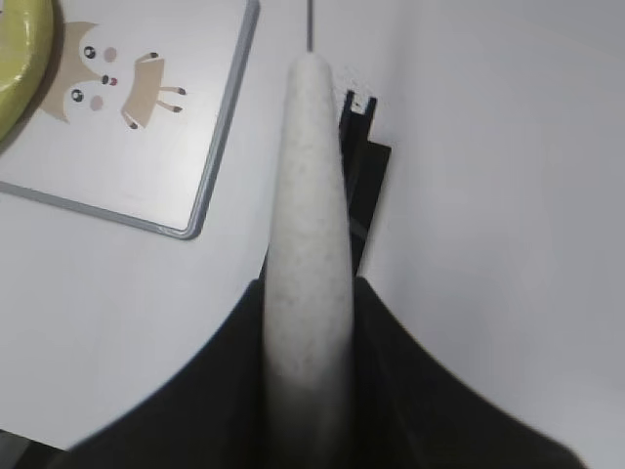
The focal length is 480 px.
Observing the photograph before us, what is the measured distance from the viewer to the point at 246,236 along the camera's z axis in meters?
0.414

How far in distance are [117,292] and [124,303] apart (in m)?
0.011

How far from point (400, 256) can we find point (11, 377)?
1.125ft

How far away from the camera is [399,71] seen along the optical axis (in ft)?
1.381

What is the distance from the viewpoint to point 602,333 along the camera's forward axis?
414 mm

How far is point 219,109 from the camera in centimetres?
41.2

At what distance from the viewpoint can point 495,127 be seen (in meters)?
0.420

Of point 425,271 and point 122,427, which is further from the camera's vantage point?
point 425,271

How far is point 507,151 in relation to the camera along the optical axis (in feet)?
1.375

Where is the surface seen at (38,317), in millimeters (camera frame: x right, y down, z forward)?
(-232, 85, 406)

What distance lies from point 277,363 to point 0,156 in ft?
1.379

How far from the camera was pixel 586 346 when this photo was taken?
1.358 ft

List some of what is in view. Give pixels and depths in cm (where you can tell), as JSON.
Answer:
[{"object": "black stand", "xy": [363, 186], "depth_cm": 41.3}, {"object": "pale speckled knife handle", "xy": [308, 196]}]

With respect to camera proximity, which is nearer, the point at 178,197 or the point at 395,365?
the point at 395,365

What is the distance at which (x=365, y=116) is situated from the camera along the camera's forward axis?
29.9cm

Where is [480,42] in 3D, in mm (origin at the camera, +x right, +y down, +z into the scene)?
(146, -152, 423)

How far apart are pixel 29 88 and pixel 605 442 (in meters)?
0.566
